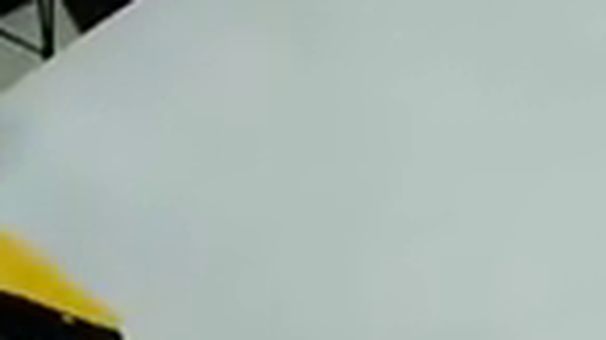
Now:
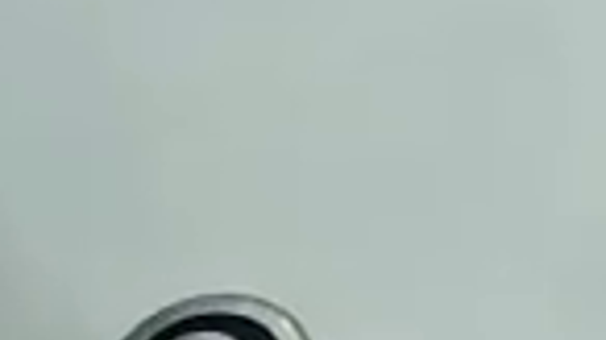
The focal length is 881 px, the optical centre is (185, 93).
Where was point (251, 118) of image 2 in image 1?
out of view
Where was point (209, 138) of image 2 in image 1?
out of view
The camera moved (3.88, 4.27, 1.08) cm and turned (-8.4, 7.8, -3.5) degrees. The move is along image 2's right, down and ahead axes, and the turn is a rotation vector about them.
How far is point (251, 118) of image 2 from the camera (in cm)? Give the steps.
Same point in image 1: out of view, so can't triangulate
Estimated depth ≈ 23.4 cm
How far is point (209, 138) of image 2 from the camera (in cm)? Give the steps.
Same point in image 1: out of view, so can't triangulate
Estimated depth ≈ 23.2 cm
